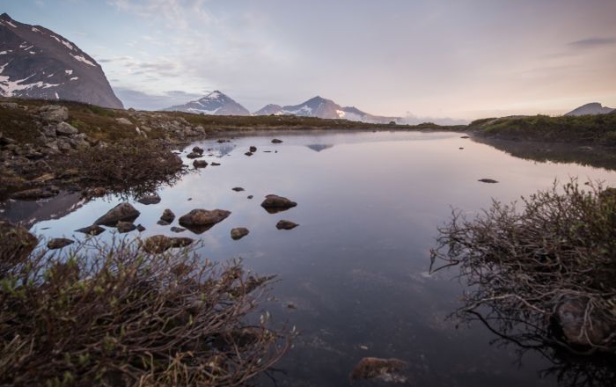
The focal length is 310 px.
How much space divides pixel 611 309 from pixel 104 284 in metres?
8.95

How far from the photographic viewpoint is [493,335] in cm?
653

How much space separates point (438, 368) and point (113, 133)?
42.0m

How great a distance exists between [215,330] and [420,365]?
3.79m

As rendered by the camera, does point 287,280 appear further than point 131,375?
Yes

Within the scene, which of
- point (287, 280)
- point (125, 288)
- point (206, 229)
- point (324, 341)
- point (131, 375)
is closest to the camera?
point (131, 375)

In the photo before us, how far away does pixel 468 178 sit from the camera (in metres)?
21.5

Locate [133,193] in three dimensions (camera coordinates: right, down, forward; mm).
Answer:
(-10091, -50, 18535)

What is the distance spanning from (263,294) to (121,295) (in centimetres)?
356

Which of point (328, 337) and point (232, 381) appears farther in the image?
point (328, 337)

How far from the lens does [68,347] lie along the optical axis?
4250 mm

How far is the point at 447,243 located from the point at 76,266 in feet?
32.2

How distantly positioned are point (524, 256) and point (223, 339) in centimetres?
733

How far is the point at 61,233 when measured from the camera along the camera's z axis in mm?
12048

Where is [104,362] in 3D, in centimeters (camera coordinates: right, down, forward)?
(-250, 208, 412)

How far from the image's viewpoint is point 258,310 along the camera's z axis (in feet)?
24.6

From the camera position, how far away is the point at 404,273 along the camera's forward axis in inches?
359

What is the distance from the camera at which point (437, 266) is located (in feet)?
31.0

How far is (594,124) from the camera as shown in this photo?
39.3 meters

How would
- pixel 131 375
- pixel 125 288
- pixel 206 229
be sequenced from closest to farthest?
1. pixel 131 375
2. pixel 125 288
3. pixel 206 229

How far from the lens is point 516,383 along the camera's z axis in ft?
17.7

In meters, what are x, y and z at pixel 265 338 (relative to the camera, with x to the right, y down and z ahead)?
(-0.74, 2.58, 5.79)

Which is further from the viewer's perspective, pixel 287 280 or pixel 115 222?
pixel 115 222
